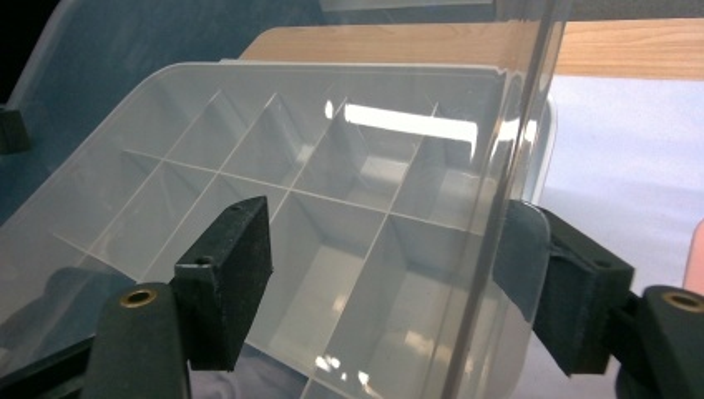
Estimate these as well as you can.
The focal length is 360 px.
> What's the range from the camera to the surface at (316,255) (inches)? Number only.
9.2
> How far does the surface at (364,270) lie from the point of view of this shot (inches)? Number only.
6.3
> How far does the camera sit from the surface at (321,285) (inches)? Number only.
8.8
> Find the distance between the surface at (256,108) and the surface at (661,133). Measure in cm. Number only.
27.5
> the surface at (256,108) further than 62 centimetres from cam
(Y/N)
N
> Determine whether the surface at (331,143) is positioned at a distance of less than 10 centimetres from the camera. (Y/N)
N
